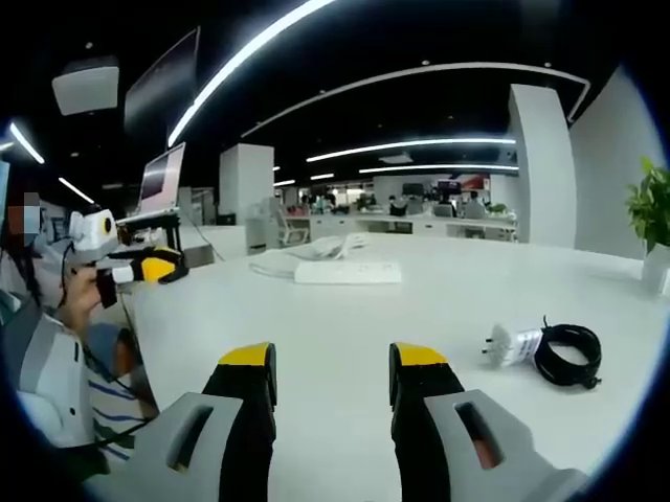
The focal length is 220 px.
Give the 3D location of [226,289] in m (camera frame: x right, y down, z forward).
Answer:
(-0.215, 0.078, 0.408)

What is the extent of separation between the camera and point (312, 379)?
175 millimetres

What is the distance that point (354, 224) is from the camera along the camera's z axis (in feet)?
9.812

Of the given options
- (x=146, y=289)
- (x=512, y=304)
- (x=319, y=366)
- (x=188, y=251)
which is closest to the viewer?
(x=319, y=366)

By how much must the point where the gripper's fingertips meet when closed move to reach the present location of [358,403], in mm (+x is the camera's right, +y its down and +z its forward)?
(9, 65, 17)

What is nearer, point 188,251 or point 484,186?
point 188,251

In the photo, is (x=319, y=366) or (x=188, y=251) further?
(x=188, y=251)

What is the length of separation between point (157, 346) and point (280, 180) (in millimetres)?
5802

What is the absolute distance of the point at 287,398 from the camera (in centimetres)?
14.9

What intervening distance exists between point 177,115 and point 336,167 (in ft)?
13.076

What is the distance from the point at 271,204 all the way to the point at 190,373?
4.072 metres

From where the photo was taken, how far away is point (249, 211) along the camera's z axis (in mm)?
4498

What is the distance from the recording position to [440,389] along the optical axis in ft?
0.212

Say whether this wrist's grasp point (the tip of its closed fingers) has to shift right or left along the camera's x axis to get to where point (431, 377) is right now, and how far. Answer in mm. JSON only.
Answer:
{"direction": "right", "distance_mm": 29}

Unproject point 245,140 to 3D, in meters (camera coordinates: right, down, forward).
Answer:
(-2.065, -2.608, 4.495)

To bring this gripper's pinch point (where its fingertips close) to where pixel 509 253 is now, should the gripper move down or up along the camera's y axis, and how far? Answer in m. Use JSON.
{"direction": "up", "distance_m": 0.045}

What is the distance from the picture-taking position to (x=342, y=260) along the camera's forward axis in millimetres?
619

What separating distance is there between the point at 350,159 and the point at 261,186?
2.312m

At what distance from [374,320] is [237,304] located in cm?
22.0

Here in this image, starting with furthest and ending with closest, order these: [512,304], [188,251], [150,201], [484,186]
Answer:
[484,186]
[188,251]
[150,201]
[512,304]

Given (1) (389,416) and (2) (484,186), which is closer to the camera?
(1) (389,416)

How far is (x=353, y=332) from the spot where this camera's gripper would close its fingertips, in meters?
0.136

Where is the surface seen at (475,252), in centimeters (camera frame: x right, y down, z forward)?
(48.9, 0.6, 64.6)

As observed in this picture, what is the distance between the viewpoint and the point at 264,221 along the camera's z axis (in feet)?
14.099

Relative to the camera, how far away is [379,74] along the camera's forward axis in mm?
2202

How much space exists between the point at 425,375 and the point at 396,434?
28 mm

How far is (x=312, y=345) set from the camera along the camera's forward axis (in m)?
0.230
